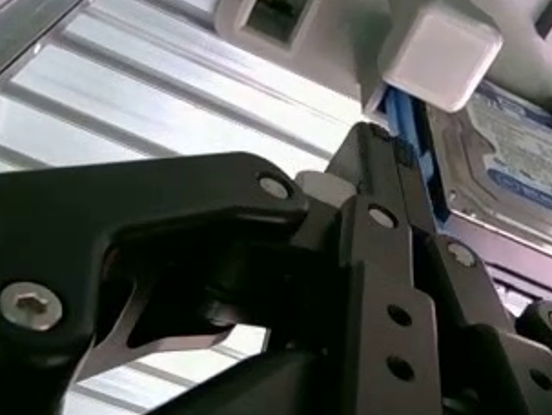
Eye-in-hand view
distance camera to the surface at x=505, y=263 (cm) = 23.4
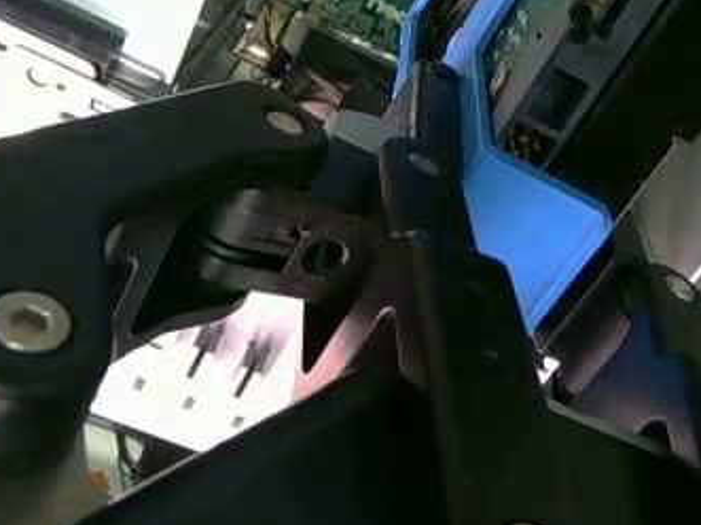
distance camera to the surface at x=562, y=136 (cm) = 13.5
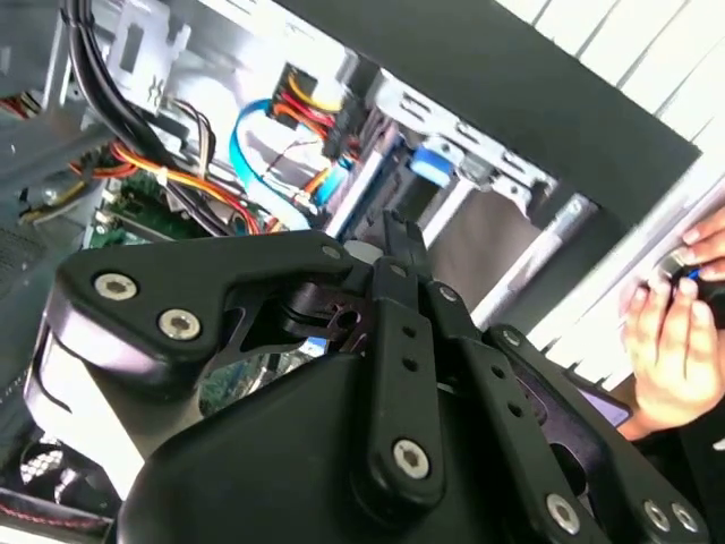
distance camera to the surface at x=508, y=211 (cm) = 27.2
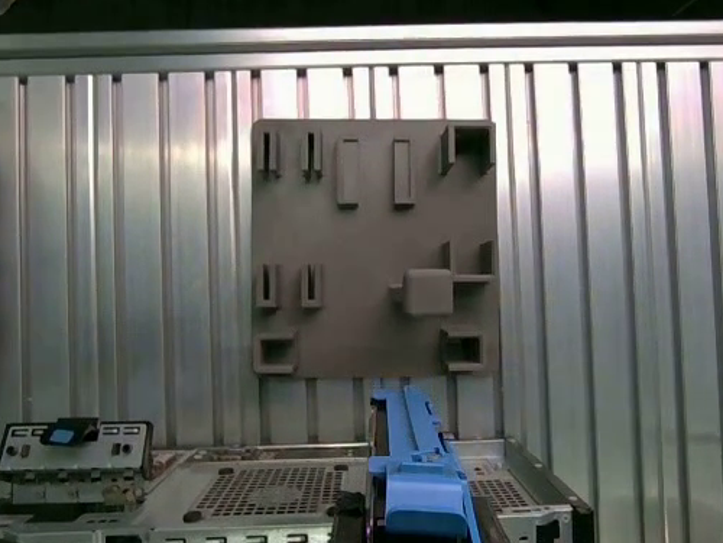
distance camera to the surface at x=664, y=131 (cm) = 49.7
